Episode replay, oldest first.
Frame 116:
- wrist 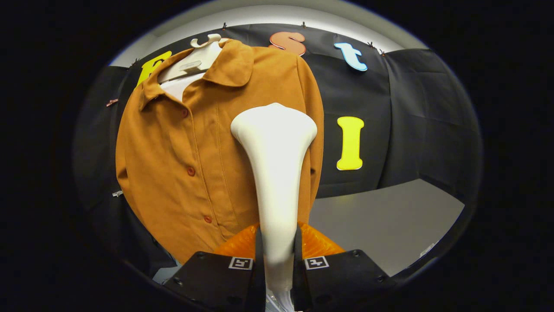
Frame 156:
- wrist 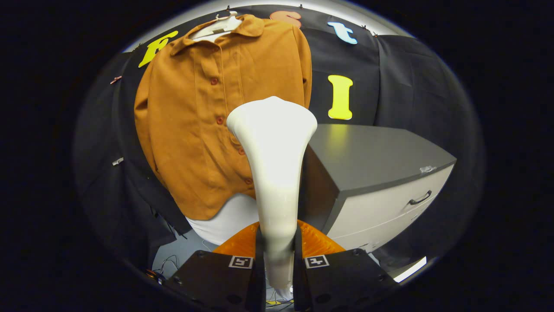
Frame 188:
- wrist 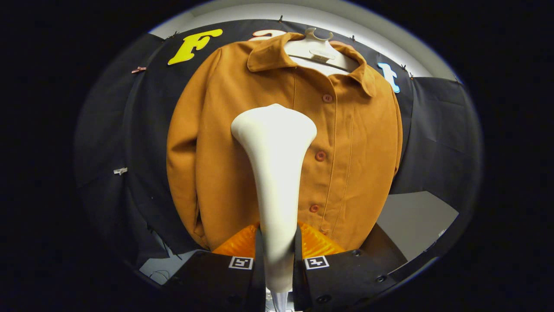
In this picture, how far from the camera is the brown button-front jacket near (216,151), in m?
0.184 metres

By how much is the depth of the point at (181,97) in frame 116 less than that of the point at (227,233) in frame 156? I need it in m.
0.218 metres

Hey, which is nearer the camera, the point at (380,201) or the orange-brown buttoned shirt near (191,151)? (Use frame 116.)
the orange-brown buttoned shirt near (191,151)

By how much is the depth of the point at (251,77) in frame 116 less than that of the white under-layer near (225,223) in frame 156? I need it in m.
0.189 metres

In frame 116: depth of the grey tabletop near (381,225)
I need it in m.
0.207 metres

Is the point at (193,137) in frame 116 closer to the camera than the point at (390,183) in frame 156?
no

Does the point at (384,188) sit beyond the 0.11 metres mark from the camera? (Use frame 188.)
yes

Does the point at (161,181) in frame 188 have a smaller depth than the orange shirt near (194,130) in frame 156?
no

